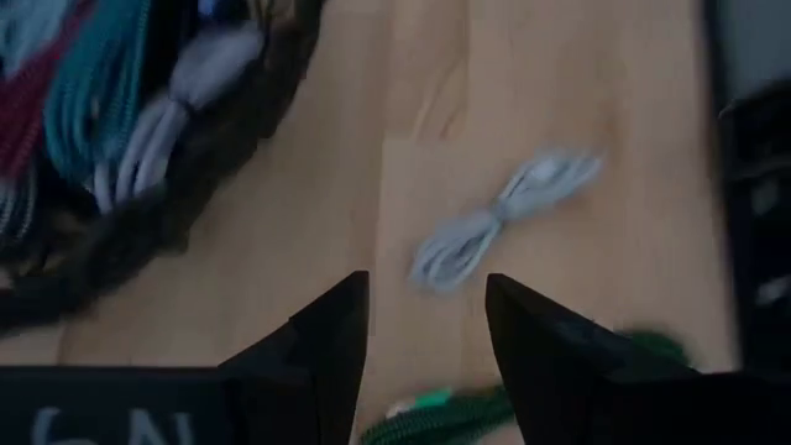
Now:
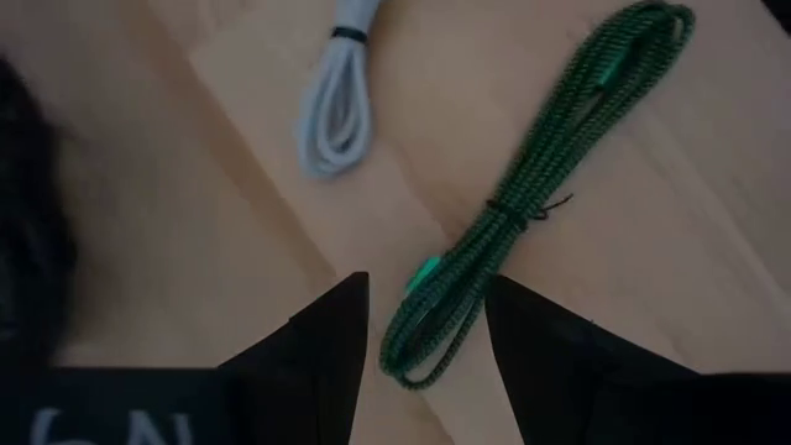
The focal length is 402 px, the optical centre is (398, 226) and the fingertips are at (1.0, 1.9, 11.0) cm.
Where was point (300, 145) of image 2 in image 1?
[421, 259]
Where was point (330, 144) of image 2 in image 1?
[440, 270]
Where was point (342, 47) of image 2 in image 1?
[489, 220]
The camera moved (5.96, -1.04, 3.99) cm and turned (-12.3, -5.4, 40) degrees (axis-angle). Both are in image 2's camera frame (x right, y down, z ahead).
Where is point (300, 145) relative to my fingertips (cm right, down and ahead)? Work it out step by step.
Same point in image 1: (421, 259)
Lens distortion: small
Without the rotation = (421, 259) rotated by (12.3, 5.4, -40) degrees = (444, 143)
Disparity in x = 444 - 300 = 144 px
Pixels from centre = 444 - 398 = 46 px
Depth = (focal length * move right - pixels from centre * move ahead) / disparity = (402 * 5.96 - 46 * 3.99) / 144 = (2395.92 - 183.54) / 144 = 2212.38 / 144 = 15.4 cm
Right of the camera = (x - centre x) * depth / focal length = (300 - 398) * 15.4 / 402 = -3.8 cm
Down from the camera = (y - centre y) * depth / focal length = (145 - 226) * 15.4 / 402 = -3.1 cm
From the fingertips = (right, down, depth) - fingertips = (-3.8, -3.1, 15.4) - (1.0, 1.9, 11.0) = (-4.8, -5.0, 4.4) cm
If I closed now, would that point be between the fingertips? no
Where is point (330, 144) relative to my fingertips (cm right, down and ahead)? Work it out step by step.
Same point in image 1: (440, 270)
Lens distortion: small
Without the rotation = (440, 270) rotated by (12.3, 5.4, -40) degrees = (466, 139)
Disparity in x = 466 - 330 = 136 px
Pixels from centre = 466 - 398 = 68 px
Depth = (focal length * move right - pixels from centre * move ahead) / disparity = (402 * 5.96 - 68 * 3.99) / 136 = (2395.92 - 271.32) / 136 = 2124.6 / 136 = 15.6 cm
Right of the camera = (x - centre x) * depth / focal length = (330 - 398) * 15.6 / 402 = -2.6 cm
Down from the camera = (y - centre y) * depth / focal length = (144 - 226) * 15.6 / 402 = -3.2 cm
From the fingertips = (right, down, depth) - fingertips = (-2.6, -3.2, 15.6) - (1.0, 1.9, 11.0) = (-3.6, -5.1, 4.6) cm
If I closed now, would that point be between the fingertips? no
